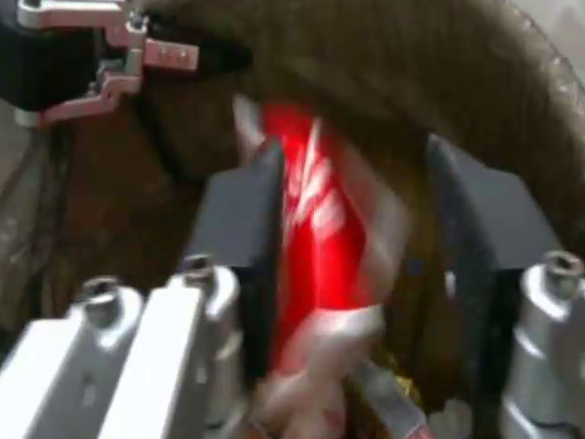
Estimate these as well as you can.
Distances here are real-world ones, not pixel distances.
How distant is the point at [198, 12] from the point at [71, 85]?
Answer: 6.5 cm.
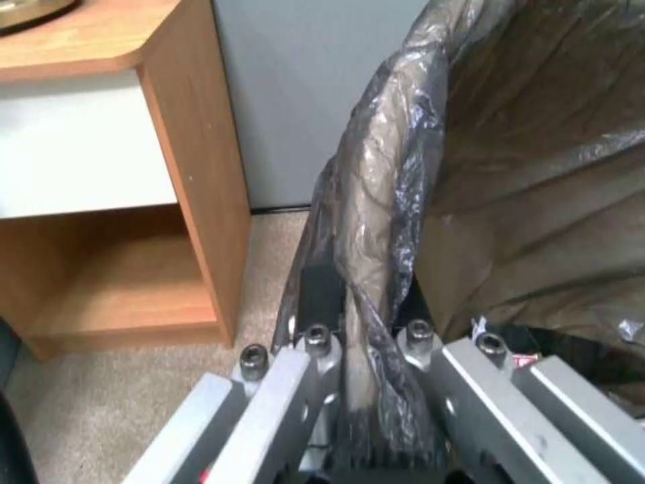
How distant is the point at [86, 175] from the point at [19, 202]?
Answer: 10.9 cm.
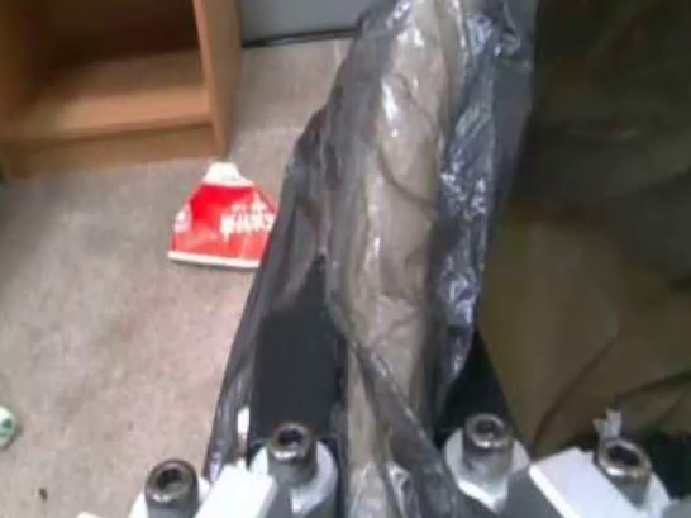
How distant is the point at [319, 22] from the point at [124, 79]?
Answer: 41.1 cm.
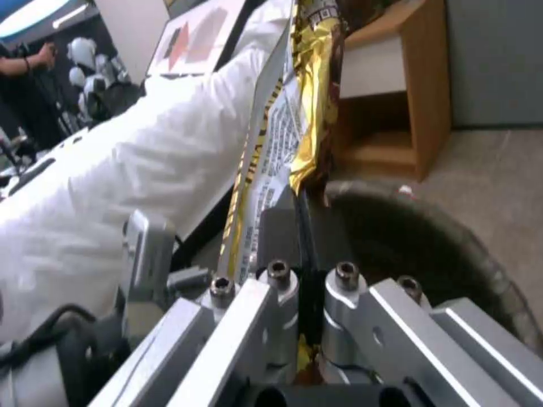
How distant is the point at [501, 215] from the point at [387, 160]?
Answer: 40.9 cm.
